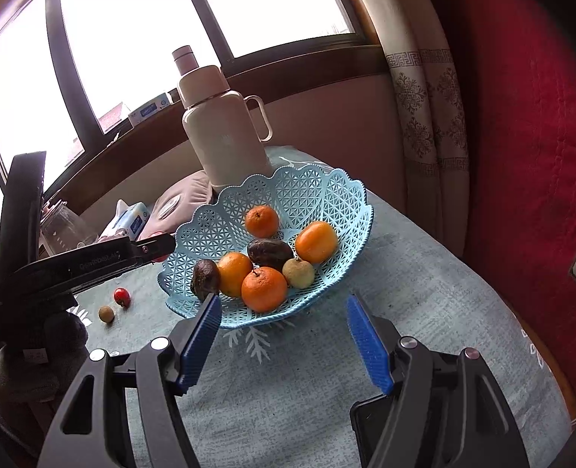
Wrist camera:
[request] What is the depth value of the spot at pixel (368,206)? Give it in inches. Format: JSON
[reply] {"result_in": 7.0}
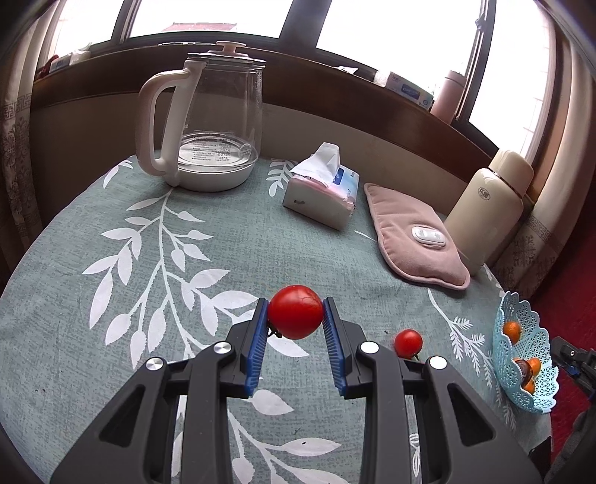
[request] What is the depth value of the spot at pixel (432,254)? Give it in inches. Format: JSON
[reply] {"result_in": 11.0}
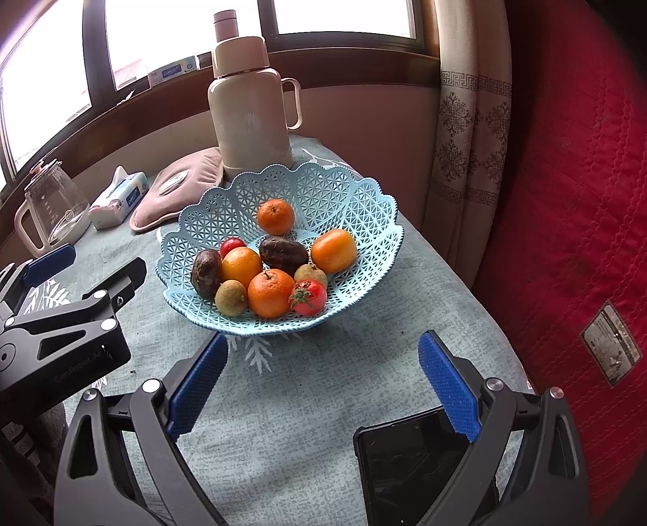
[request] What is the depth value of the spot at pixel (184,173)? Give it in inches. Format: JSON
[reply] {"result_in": 13.2}
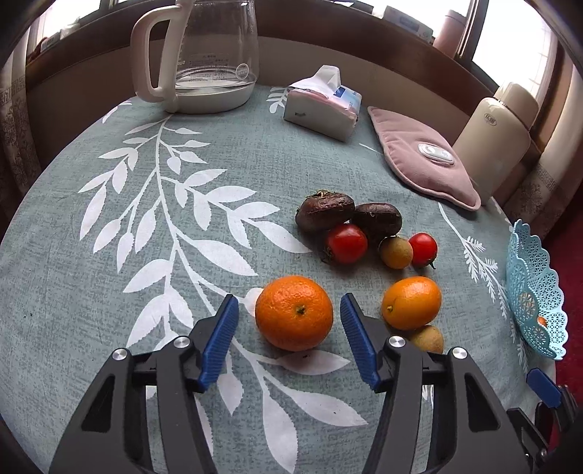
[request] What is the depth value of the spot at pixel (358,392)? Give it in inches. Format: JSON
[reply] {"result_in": 4.1}
